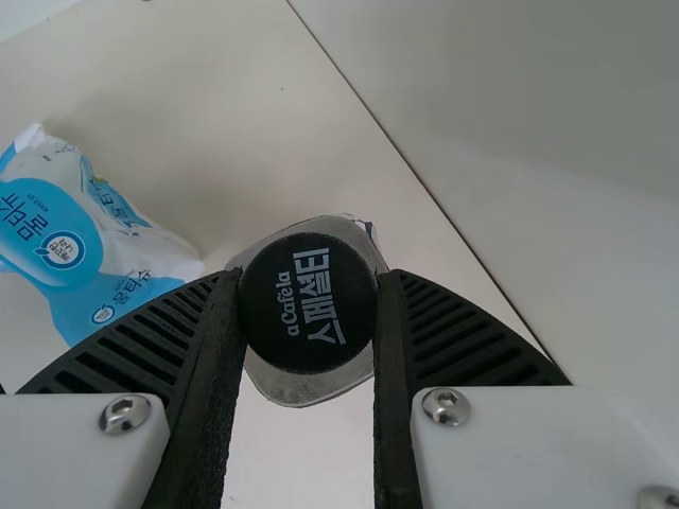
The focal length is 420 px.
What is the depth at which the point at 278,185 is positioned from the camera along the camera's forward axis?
0.288 m

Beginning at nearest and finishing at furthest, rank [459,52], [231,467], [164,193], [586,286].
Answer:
1. [459,52]
2. [586,286]
3. [231,467]
4. [164,193]

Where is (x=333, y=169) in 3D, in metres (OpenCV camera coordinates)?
(-0.005, -0.059, 0.292)

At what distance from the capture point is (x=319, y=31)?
29.6 cm

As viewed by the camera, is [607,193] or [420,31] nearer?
[607,193]

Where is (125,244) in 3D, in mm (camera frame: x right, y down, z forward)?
(-116, -5, 225)

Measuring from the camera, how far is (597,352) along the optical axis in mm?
237

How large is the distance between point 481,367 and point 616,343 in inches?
7.36

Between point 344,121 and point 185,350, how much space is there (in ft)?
0.799

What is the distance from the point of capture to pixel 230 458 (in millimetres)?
257

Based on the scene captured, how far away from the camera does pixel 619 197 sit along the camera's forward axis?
0.544 feet

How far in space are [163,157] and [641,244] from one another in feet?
0.920

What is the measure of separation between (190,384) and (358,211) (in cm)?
22.1

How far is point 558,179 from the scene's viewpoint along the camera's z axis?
0.188 m

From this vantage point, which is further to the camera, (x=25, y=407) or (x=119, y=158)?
(x=119, y=158)

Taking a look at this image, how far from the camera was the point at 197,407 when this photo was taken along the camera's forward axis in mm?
71

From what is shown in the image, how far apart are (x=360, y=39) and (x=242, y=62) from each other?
0.096 m

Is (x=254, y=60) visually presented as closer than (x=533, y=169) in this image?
No

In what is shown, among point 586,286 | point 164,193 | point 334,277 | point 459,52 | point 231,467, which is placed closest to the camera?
point 334,277

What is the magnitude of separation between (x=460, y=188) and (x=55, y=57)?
0.301m

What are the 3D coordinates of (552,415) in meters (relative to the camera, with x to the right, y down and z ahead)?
(0.032, 0.024, 0.062)

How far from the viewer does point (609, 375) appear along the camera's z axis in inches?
9.49

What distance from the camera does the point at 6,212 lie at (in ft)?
0.700
